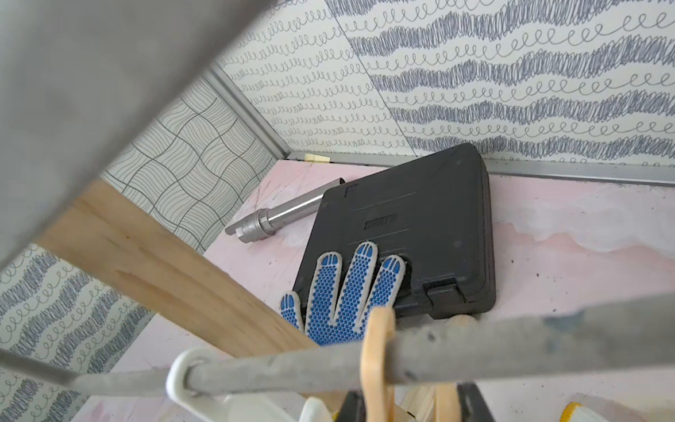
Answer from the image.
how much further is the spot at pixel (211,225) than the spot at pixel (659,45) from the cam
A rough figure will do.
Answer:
Roughly 585 mm.
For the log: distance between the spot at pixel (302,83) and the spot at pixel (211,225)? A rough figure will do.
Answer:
Best guess: 357 mm.
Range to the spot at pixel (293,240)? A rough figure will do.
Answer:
651 mm from the camera.
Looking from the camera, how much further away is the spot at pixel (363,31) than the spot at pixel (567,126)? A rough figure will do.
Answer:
by 86 mm
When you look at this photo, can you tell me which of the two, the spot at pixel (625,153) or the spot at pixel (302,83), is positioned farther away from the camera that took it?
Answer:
That's the spot at pixel (302,83).
